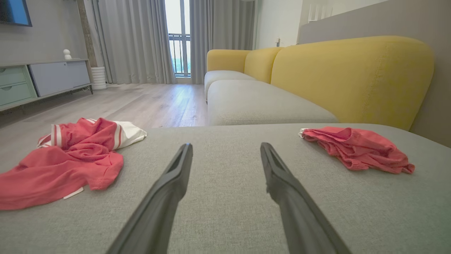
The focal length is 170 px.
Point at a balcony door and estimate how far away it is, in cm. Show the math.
Location: (179, 35)
Edge pixels: (169, 39), (190, 38)
Span in pixels = √((190 - 169)² + (39 - 38)²) = 21 px
Actual span ≈ 43.6 cm
Depth = focal length × actual span / span in pixels = 170 × 43.6 / 21 = 353.0 cm
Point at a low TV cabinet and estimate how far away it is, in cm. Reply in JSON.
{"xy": [42, 77], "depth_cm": 168.3}
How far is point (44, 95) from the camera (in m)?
1.717
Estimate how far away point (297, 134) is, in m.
0.430
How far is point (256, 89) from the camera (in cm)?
111.3
